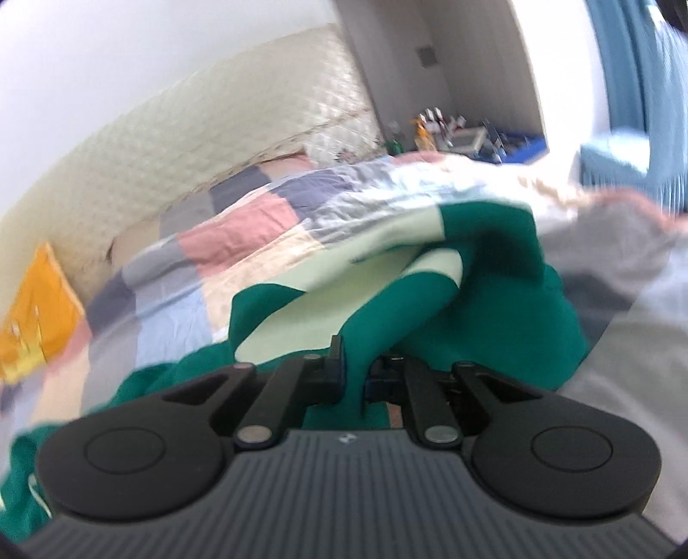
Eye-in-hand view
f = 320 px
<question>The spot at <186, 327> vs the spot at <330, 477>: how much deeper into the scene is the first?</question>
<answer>The extra depth of the spot at <186, 327> over the spot at <330, 477> is 0.466 meters.</answer>
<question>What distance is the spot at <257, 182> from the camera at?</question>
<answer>The spot at <257, 182> lies at roughly 0.829 meters from the camera.</answer>
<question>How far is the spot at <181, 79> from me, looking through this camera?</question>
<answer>Relative to the camera, the spot at <181, 79> sits at a depth of 0.806 meters.</answer>
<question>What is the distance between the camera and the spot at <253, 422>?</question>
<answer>The spot at <253, 422> sits 0.060 meters from the camera.</answer>
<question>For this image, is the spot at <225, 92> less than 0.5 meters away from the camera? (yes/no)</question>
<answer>no</answer>
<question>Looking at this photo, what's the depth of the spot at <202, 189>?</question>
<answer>The camera is separated from the spot at <202, 189> by 0.882 meters.</answer>
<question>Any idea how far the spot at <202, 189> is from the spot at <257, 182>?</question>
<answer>distance from the spot at <202, 189> to the spot at <257, 182> is roughly 0.205 meters</answer>
